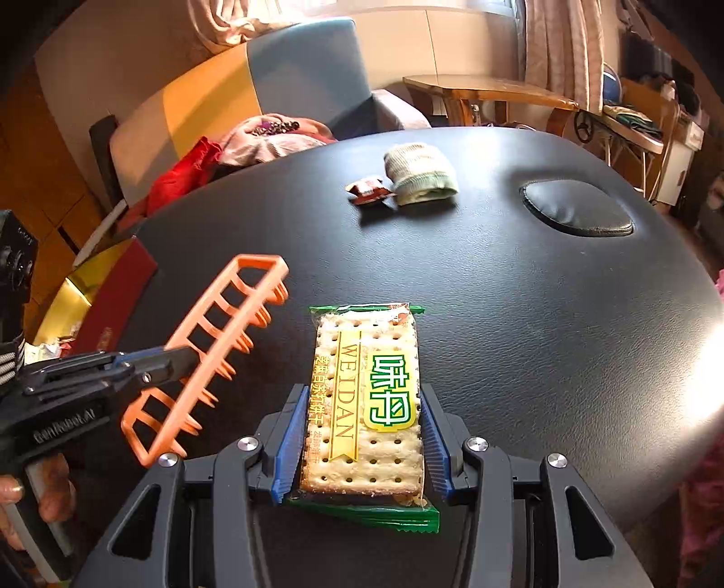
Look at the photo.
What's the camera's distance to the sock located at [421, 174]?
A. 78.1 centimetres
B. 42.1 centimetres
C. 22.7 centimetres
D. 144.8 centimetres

C

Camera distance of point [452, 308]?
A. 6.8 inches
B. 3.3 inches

A

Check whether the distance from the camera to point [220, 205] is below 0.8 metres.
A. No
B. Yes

B

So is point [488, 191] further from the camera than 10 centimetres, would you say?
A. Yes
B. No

A

